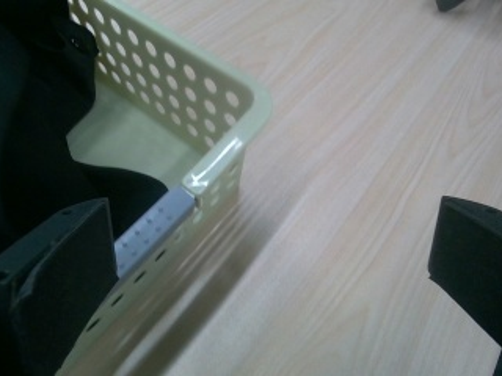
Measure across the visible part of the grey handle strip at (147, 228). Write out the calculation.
Physical span ~ 1.1 cm
Opposite edges: (138, 220), (160, 241)
Span in the image = sqrt((160 - 138)**2 + (241 - 220)**2) = 30 px
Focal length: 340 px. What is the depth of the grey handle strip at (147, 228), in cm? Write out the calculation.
Depth = focal length * physical span / span in the image = 340 * 1.1 / 30 = 12.5 cm
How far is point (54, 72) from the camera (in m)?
0.207
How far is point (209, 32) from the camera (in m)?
0.316
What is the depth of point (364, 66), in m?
0.304
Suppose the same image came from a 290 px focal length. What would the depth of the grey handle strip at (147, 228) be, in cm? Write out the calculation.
Depth = focal length * physical span / span in the image = 290 * 1.1 / 30 = 10.6 cm
